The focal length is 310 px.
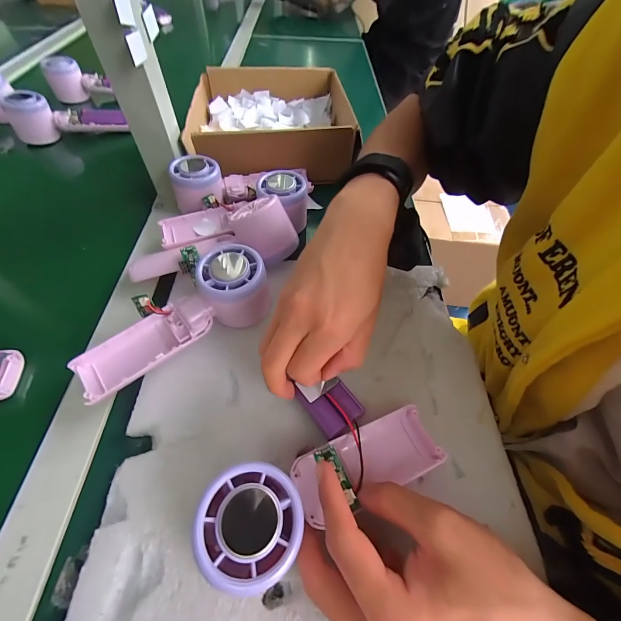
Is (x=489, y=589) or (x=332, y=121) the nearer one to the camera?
(x=489, y=589)

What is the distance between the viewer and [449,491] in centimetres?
21.0

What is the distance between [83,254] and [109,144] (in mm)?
271

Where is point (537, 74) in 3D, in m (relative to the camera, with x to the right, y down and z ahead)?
(0.155, -0.161, 0.209)

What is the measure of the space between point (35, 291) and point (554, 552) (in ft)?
2.807

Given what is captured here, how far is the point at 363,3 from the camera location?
2.932 feet

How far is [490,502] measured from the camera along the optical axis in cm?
20.8

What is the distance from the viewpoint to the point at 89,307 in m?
0.694

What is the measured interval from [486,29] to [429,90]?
0.166 ft

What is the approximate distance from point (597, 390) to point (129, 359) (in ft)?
1.047

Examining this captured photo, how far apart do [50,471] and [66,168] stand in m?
0.515

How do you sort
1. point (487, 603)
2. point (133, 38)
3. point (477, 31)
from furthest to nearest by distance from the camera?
point (133, 38) → point (477, 31) → point (487, 603)

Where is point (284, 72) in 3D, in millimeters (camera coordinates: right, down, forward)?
(-40, -372, 477)

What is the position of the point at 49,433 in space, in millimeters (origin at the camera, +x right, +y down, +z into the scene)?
(-202, 95, 237)

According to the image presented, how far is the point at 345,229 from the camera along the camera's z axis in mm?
208

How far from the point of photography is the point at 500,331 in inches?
9.84

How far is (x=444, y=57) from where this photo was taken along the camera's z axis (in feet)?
0.852

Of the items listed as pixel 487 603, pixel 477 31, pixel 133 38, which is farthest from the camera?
pixel 133 38

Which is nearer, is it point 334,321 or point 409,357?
point 334,321

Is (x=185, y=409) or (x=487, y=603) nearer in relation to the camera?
(x=487, y=603)

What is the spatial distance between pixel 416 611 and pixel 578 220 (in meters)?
0.231

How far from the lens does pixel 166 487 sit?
20.9 cm

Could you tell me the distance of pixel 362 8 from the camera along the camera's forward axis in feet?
2.987
